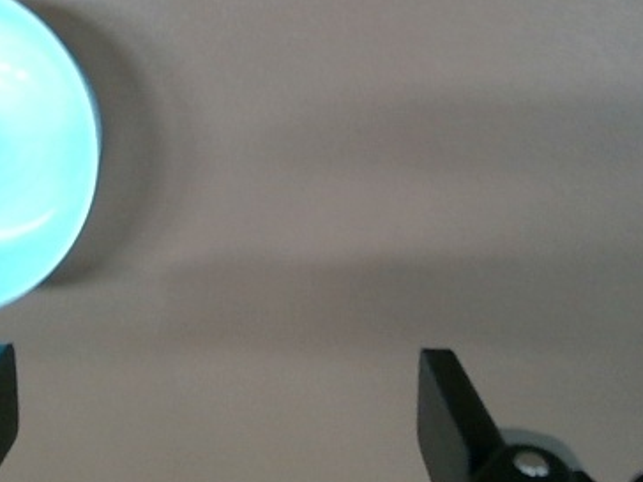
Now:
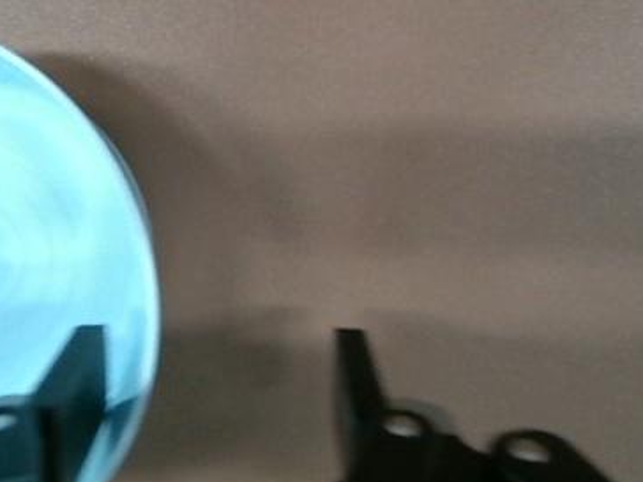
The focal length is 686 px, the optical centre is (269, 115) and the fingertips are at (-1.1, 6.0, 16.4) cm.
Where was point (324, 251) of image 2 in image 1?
[236, 157]
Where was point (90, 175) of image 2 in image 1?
[70, 83]
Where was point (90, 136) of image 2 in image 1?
[69, 54]
